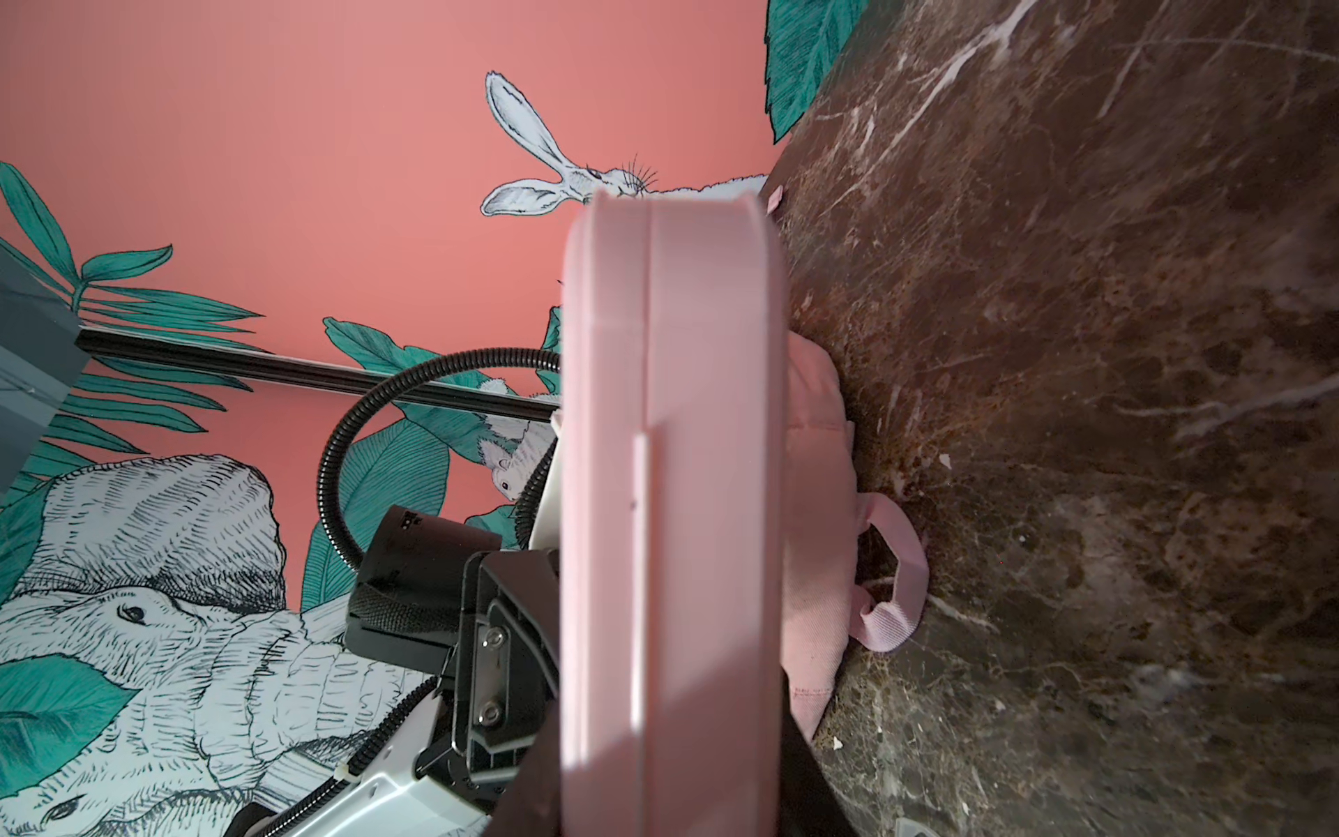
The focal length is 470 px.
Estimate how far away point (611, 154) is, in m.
0.50
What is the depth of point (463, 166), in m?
0.52
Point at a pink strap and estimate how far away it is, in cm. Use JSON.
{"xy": [886, 623], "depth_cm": 22.2}
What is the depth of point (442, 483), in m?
0.90
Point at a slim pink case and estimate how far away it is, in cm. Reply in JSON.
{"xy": [671, 271], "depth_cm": 5.5}
